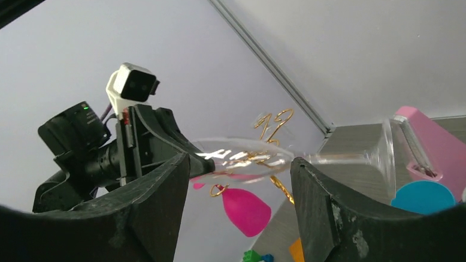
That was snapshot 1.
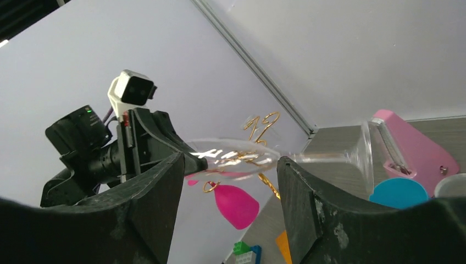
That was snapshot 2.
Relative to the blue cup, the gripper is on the left.
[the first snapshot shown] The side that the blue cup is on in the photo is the right.
